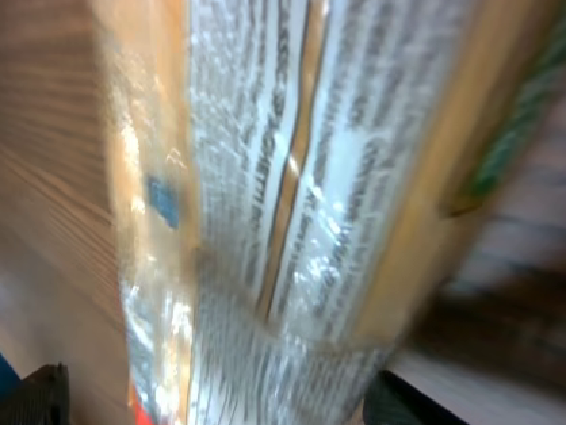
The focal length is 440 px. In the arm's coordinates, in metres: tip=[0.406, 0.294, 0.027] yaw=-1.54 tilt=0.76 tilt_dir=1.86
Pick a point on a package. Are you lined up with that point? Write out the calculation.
Package: at (310, 104)
Where the gripper would land if lowered straight down: (273, 338)
Offset right in the image ≈ 0.000 m
Offset up in the image ≈ 0.057 m
Image right, in the arm's axes = (cos(yaw), sin(yaw)) = (cos(-1.54), sin(-1.54)) = (0.031, -1.000)
Image up, in the arm's axes = (-sin(yaw), cos(yaw)) = (1.000, 0.031)
Move = offset right × image right + offset up × image up = 0.000 × (0.031, -1.000) + 0.057 × (1.000, 0.031) = (0.057, 0.002) m
New position = tip + move = (0.406, 0.294) + (0.057, 0.002) = (0.463, 0.296) m
Distance to move = √(0.057² + 0.002²) = 0.057 m
Lined up (within 0.02 m)? 0.057 ≥ 0.02, so no
